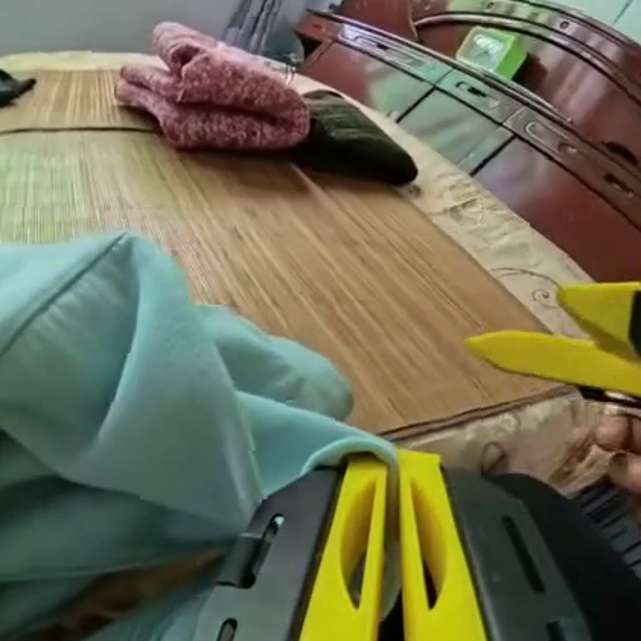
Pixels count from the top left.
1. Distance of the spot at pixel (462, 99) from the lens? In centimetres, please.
131.8 cm
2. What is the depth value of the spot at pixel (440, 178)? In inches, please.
45.3 in
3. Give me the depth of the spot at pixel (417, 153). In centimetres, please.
124.5 cm
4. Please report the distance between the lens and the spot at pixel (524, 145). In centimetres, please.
113.2 cm
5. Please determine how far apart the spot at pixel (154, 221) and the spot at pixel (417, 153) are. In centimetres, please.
91.0 cm
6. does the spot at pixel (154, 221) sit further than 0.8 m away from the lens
no
